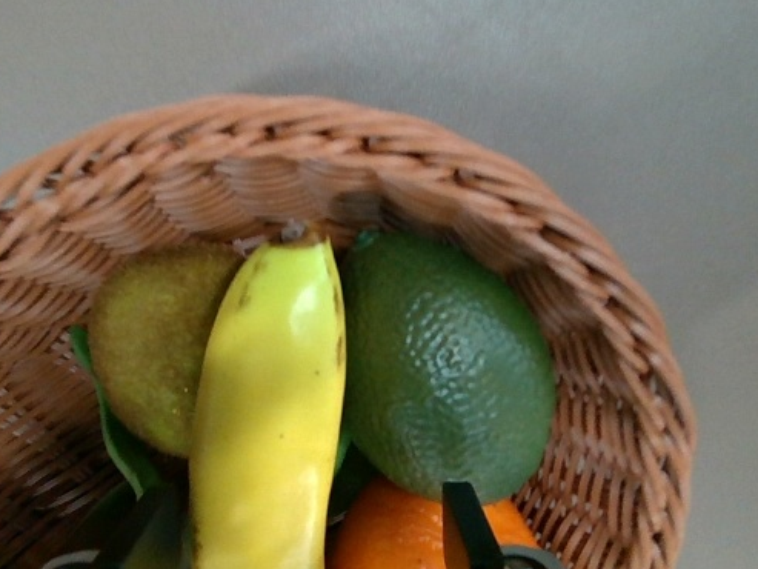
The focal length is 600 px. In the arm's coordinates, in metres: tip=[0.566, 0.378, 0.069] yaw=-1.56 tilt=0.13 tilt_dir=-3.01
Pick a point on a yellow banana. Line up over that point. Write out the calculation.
Yellow banana: at (269, 455)
Going straight down, the gripper lands at: (310, 505)
Gap right in the image: about -0.009 m
Gap up in the image: about 0.027 m
Image right, in the arm's axes = (cos(yaw), sin(yaw)) = (cos(-1.56), sin(-1.56)) = (0.011, -1.000)
Image up, in the arm's axes = (-sin(yaw), cos(yaw)) = (1.000, 0.011)
Move = gap right * image right + gap up * image up = -0.009 * (0.011, -1.000) + 0.027 * (1.000, 0.011) = (0.027, 0.009) m
Goal = tip + move = (0.566, 0.378) + (0.027, 0.009) = (0.593, 0.387) m
Distance to move = sqrt(0.027^2 + 0.009^2) = 0.028 m
Lined up before the move (within 0.02 m)? 0.028 >= 0.02, so no
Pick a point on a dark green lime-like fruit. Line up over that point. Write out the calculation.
Dark green lime-like fruit: at (446, 363)
Going straight down, the gripper lands at: (310, 505)
Gap right in the image: about 0.035 m
Gap up in the image: about 0.043 m
Image right, in the arm's axes = (cos(yaw), sin(yaw)) = (cos(-1.56), sin(-1.56)) = (0.011, -1.000)
Image up, in the arm's axes = (-sin(yaw), cos(yaw)) = (1.000, 0.011)
Move = gap right * image right + gap up * image up = 0.035 * (0.011, -1.000) + 0.043 * (1.000, 0.011) = (0.043, -0.035) m
Goal = tip + move = (0.566, 0.378) + (0.043, -0.035) = (0.609, 0.343) m
Distance to move = sqrt(0.043^2 + (-0.035)^2) = 0.055 m
Lined up before the move (within 0.02 m)? 0.055 >= 0.02, so no
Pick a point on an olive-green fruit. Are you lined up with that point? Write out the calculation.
Olive-green fruit: at (154, 349)
Going straight down, the gripper lands at: (310, 505)
Gap right in the image: about -0.042 m
Gap up in the image: about 0.043 m
Image right, in the arm's axes = (cos(yaw), sin(yaw)) = (cos(-1.56), sin(-1.56)) = (0.011, -1.000)
Image up, in the arm's axes = (-sin(yaw), cos(yaw)) = (1.000, 0.011)
Move = gap right * image right + gap up * image up = -0.042 * (0.011, -1.000) + 0.043 * (1.000, 0.011) = (0.043, 0.042) m
Goal = tip + move = (0.566, 0.378) + (0.043, 0.042) = (0.609, 0.420) m
Distance to move = sqrt(0.043^2 + 0.042^2) = 0.060 m
Lined up (within 0.02 m)? 0.060 >= 0.02, so no
